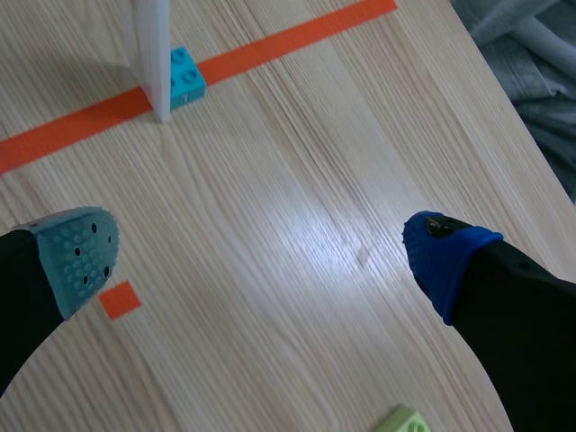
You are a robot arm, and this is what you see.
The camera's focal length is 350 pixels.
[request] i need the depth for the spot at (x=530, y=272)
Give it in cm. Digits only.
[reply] 7
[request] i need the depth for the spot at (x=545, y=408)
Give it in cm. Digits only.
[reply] 7
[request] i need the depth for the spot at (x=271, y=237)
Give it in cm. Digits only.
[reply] 26
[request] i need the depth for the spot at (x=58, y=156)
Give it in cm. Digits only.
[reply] 23
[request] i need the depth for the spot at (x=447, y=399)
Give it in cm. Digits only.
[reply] 28
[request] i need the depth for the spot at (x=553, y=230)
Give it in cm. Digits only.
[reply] 34
